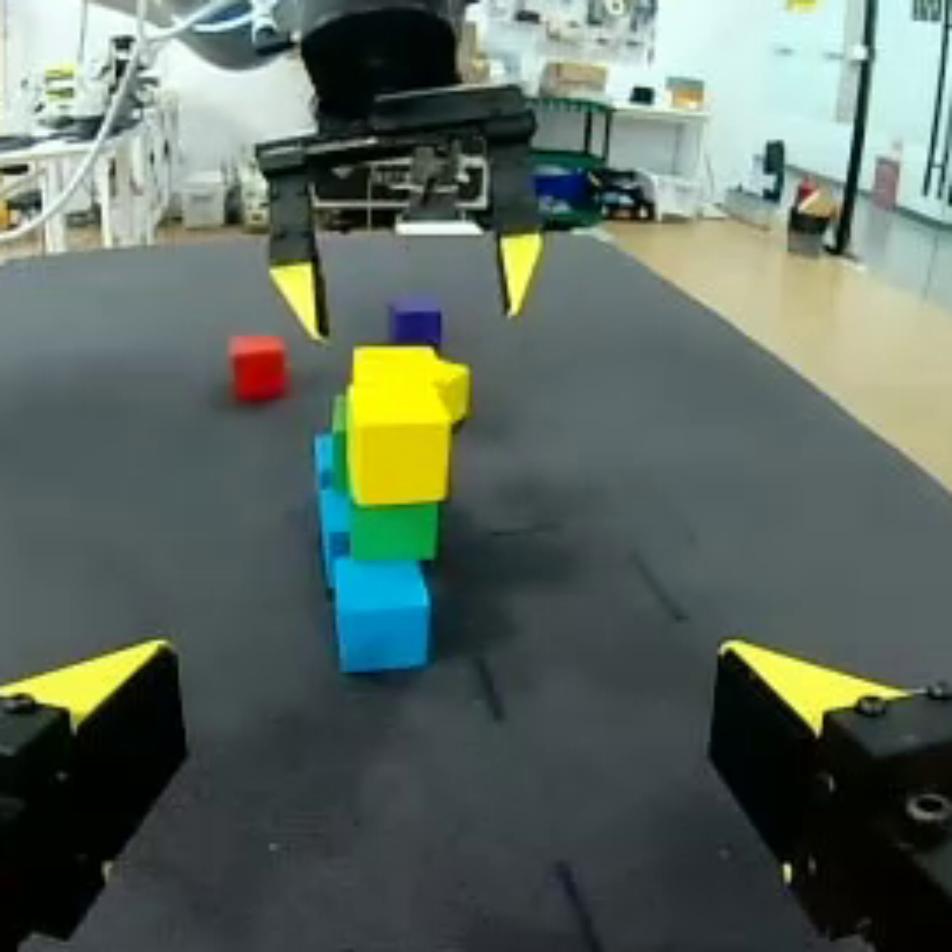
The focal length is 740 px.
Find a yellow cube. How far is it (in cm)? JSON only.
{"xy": [400, 428], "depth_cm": 22.6}
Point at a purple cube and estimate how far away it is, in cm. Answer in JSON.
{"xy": [418, 323], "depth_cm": 49.8}
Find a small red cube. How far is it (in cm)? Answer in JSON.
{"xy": [260, 358], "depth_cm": 42.1}
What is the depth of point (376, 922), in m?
0.158
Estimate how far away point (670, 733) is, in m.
0.223
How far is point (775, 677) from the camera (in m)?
0.087
